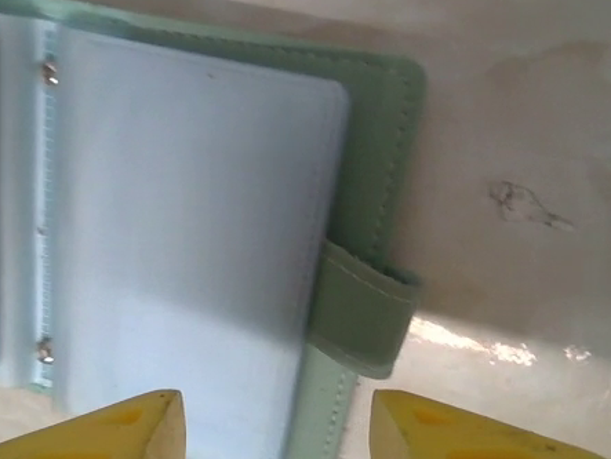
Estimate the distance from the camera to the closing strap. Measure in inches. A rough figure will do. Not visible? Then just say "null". 4 in.
